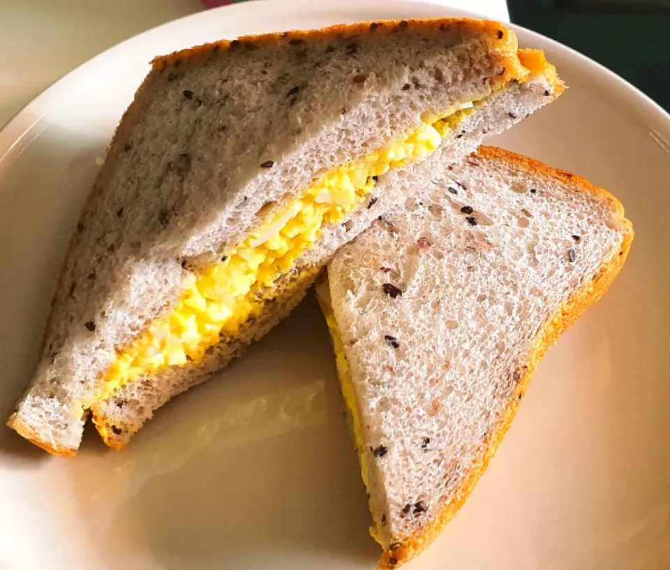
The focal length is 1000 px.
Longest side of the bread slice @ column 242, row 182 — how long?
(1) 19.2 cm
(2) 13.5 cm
2

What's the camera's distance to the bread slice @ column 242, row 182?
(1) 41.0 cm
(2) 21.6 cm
2

